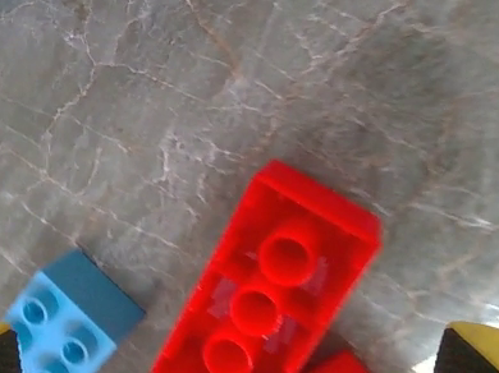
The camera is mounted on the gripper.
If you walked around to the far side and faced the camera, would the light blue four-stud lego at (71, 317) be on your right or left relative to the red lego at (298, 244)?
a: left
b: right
b

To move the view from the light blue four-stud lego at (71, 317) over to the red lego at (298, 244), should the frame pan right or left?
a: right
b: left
a

